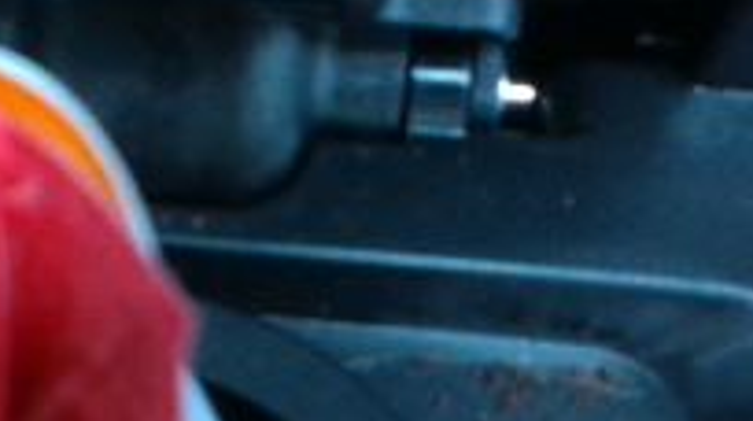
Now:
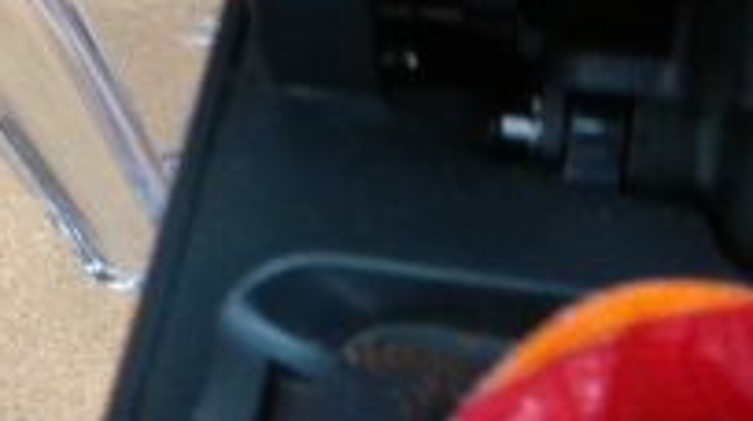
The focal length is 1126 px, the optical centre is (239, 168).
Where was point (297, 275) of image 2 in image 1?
out of view
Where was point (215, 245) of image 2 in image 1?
out of view
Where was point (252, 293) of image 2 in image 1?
out of view
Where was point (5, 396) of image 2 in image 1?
out of view
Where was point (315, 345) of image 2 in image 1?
out of view
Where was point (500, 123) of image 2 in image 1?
out of view
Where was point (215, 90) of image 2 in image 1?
out of view
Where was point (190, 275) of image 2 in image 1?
out of view
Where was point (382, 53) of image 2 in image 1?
out of view
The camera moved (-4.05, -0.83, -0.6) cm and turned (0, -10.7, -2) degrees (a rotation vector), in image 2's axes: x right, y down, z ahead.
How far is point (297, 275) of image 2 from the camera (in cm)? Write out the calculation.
Match in image 1: out of view, so can't triangulate
Depth by eye ≈ 10.2 cm
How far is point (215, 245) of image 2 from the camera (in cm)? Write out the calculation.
Match in image 1: out of view, so can't triangulate
Depth by eye ≈ 10.3 cm
